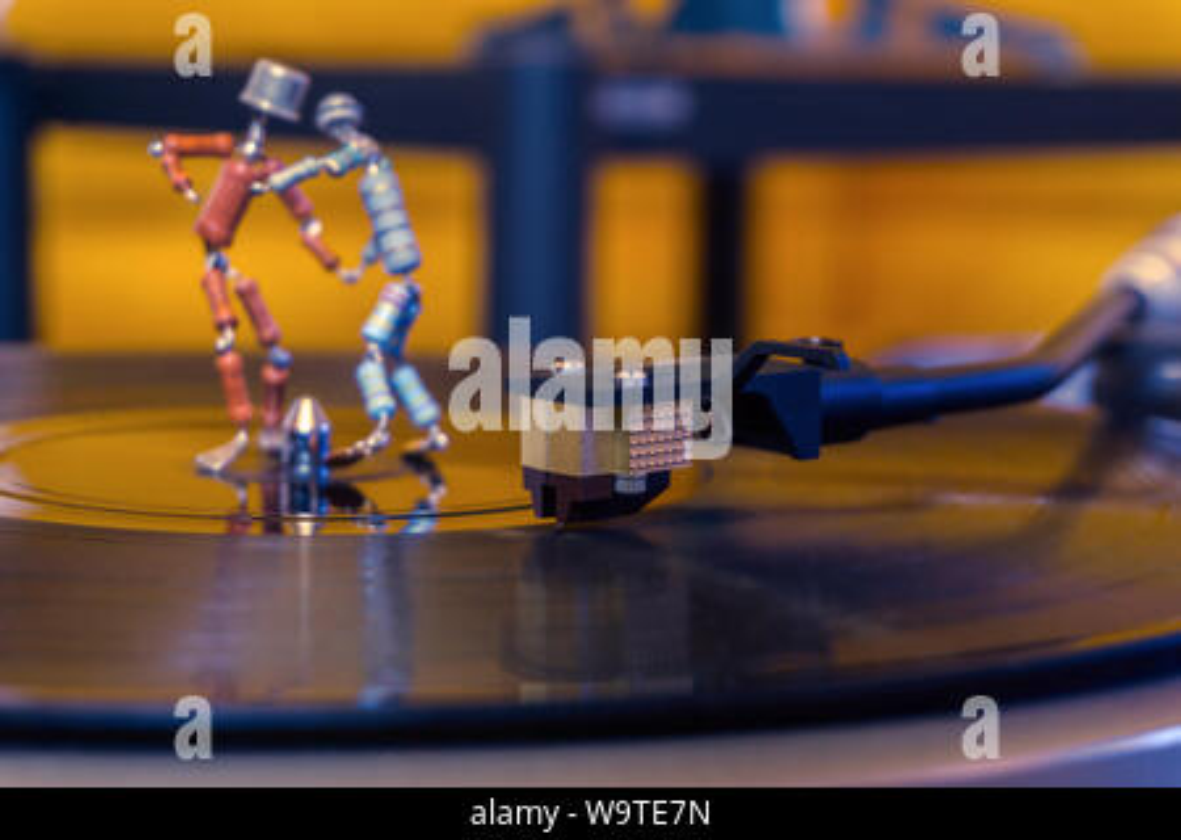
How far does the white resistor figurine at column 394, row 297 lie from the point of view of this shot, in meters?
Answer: Approximately 0.436 meters.
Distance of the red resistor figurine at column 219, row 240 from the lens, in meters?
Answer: Maybe 0.432 meters.
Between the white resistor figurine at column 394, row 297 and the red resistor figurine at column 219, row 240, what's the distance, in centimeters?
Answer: Around 2.9 centimeters, point to point.
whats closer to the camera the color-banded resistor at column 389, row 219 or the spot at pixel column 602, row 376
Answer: The nearer one is the spot at pixel column 602, row 376.
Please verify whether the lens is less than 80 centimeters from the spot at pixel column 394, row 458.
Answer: yes
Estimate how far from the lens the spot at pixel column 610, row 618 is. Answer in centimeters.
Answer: Roughly 34.2 centimeters from the viewpoint.
